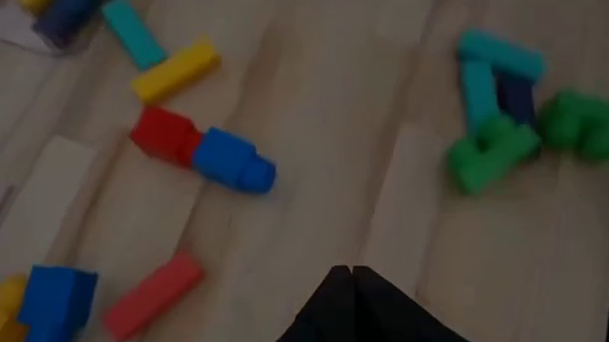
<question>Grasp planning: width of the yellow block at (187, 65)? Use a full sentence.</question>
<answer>The width across the yellow block at (187, 65) works out to 2.4 cm.</answer>
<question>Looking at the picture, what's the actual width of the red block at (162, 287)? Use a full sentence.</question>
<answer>Width-wise, the red block at (162, 287) comes in at 2.7 cm.</answer>
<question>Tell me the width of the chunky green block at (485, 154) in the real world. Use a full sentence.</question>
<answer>The real width of the chunky green block at (485, 154) is roughly 3.9 cm.</answer>
